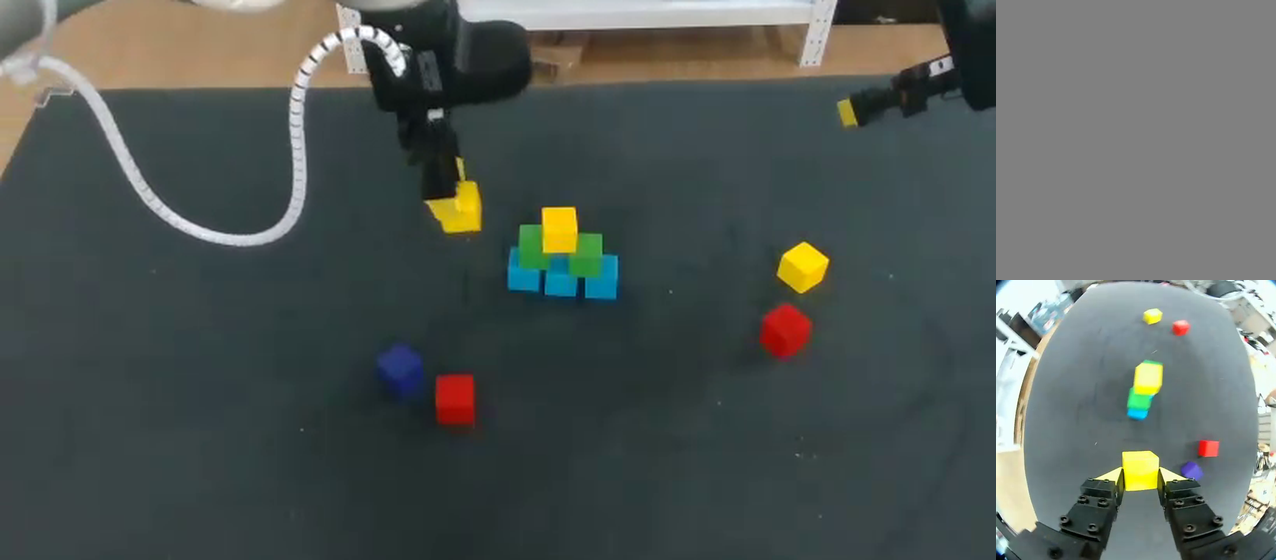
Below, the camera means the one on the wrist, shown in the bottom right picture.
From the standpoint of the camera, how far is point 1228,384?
243mm

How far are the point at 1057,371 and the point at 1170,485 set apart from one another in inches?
12.99

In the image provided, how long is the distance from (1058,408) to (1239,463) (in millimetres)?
469

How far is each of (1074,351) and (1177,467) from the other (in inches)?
14.33

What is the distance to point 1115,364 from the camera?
0.247m

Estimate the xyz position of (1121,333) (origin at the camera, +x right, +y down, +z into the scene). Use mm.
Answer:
(-38, -221, 255)

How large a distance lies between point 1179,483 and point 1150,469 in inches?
1.27

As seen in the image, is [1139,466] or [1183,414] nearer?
[1139,466]

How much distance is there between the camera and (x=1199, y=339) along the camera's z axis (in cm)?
25.4

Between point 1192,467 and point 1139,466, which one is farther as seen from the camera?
point 1192,467

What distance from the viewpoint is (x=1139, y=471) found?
0.102 meters

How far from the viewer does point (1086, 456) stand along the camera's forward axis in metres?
0.229

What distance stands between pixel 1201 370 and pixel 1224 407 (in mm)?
106

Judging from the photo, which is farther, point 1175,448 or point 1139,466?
point 1175,448

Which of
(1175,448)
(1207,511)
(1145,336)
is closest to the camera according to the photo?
(1207,511)

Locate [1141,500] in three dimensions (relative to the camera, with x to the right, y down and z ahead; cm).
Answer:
(1.0, 16.9, 21.9)

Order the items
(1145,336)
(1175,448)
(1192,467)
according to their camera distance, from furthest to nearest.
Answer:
(1145,336), (1175,448), (1192,467)

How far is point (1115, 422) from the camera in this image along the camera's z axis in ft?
0.772

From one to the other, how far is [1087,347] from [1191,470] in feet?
1.182

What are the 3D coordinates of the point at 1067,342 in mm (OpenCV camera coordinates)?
(-194, -218, 255)

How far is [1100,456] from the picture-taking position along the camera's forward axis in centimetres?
22.9

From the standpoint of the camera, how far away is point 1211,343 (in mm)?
254

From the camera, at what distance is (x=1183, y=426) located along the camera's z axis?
234 millimetres
